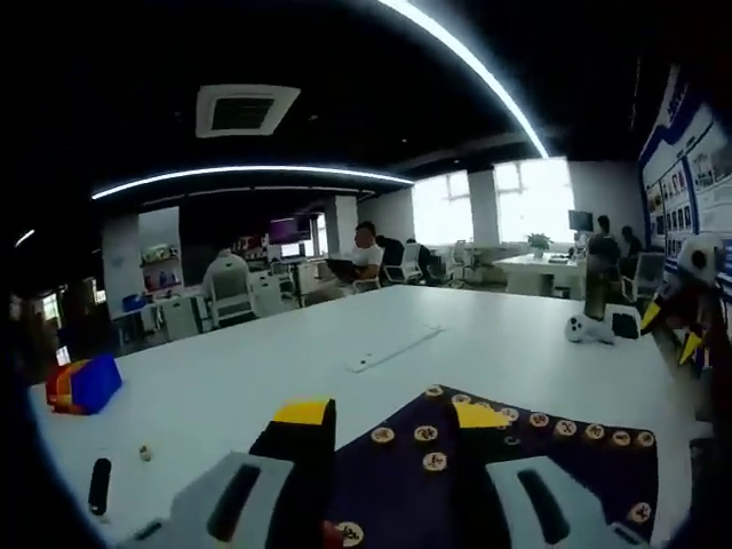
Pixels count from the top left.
pixel [536, 254] z-depth (centimeters): 272
pixel [197, 415] z-depth (centimeters): 27
pixel [405, 309] z-depth (centimeters): 82
pixel [397, 204] z-depth (centimeters): 601
pixel [387, 309] z-depth (centimeters): 84
pixel [488, 137] z-depth (centimeters): 327
pixel [387, 309] / pixel [536, 254] distance (centimeters): 283
Euclidean distance pixel [400, 472] to pixel [197, 415] (centimeters): 33
